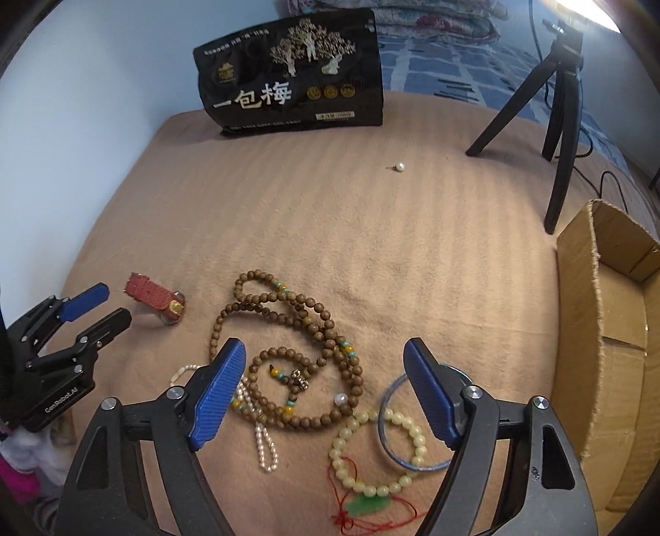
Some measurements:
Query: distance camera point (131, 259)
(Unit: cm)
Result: around 24.5 centimeters
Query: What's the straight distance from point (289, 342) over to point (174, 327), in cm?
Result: around 11.0 centimeters
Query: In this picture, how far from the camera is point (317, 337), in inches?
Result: around 6.3 inches
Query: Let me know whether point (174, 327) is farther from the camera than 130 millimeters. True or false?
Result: true
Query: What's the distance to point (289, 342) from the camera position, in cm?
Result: around 16.9 centimeters
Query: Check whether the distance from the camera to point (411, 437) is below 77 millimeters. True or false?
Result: false
